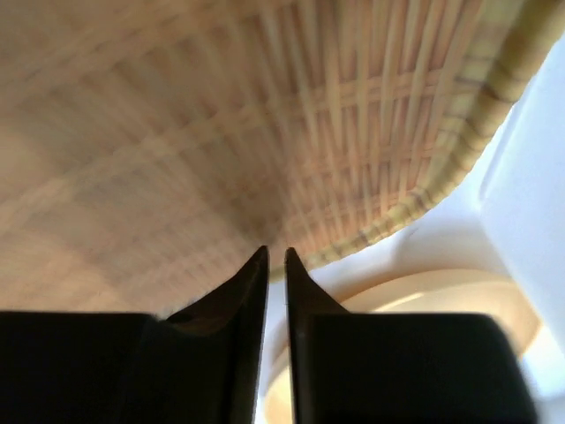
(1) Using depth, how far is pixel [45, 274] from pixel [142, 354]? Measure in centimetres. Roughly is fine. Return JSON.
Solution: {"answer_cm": 15}
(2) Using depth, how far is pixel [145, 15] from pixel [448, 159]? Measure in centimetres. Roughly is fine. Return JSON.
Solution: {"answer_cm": 14}
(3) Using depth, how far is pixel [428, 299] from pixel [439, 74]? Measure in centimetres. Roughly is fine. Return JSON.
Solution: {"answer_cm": 13}
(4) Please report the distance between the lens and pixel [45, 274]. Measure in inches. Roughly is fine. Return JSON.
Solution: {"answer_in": 6}
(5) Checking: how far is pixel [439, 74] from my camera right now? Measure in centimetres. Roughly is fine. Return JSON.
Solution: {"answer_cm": 13}
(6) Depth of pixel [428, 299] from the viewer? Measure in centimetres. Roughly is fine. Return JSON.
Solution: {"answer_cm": 20}
